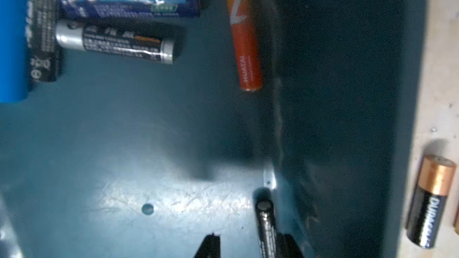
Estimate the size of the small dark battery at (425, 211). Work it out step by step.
Real size: about 5.0 cm
Edge pixels: (417, 244), (441, 156)
Size in pixels = sqrt((441 - 417)^2 + (244 - 156)^2) = 91 px
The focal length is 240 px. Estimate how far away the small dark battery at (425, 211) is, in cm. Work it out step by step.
Distance from the camera = focal length * real size / size in pixels = 240 * 5.0 / 91 = 13.2 cm
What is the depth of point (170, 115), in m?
0.109
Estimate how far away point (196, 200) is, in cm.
12.1
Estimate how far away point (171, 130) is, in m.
0.111
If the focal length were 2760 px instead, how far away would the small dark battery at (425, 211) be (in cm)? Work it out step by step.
Distance from the camera = focal length * real size / size in pixels = 2760 * 5.0 / 91 = 151.6 cm
